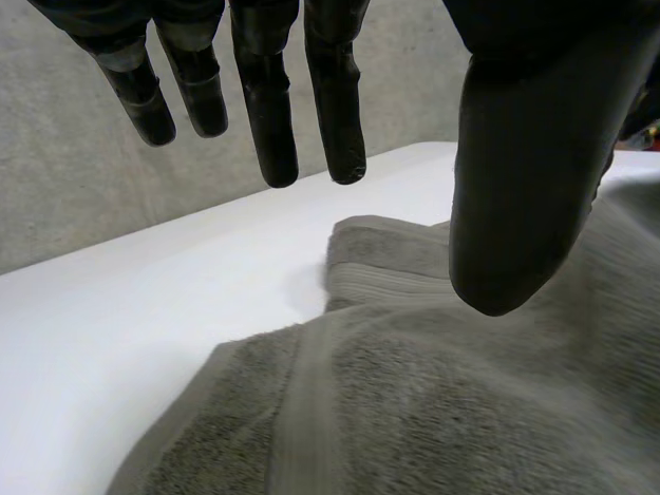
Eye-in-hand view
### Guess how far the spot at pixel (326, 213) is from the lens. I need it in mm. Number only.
568

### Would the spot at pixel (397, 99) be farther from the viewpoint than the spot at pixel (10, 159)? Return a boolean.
True

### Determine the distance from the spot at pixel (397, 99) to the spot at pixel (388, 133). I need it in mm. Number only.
79

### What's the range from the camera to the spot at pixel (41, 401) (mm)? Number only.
270

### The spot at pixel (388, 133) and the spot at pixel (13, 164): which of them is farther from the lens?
spot at pixel (388, 133)

